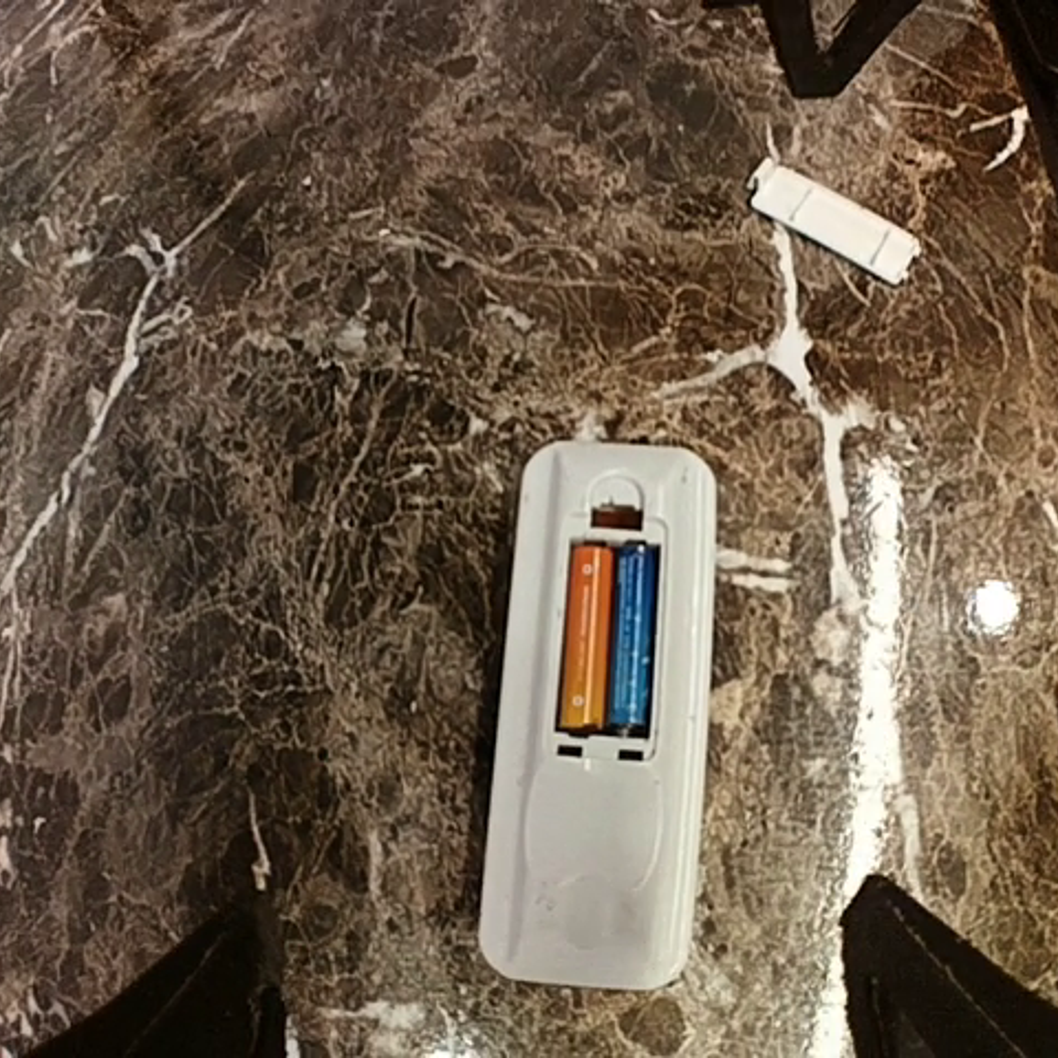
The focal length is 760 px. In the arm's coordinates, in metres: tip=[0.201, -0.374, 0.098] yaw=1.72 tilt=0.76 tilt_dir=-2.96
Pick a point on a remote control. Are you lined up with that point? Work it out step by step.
Remote control: at (589, 880)
Going straight down, the gripper lands at: (576, 878)
Offset right in the image: about 0.003 m
Offset up in the image: about 0.000 m
Image right, in the arm's axes = (cos(yaw), sin(yaw)) = (cos(1.72), sin(1.72)) = (-0.149, 0.989)
Image up, in the arm's axes = (-sin(yaw), cos(yaw)) = (-0.989, -0.149)
Move = offset right * image right + offset up * image up = 0.003 * (-0.149, 0.989) + 0.000 * (-0.989, -0.149) = (0.000, 0.003) m
Target = tip + move = (0.201, -0.374) + (0.000, 0.003) = (0.201, -0.371) m
Length of the move = sqrt(0.000^2 + 0.003^2) = 0.003 m
Lined up (within 0.02 m)? 0.003 < 0.02, so yes
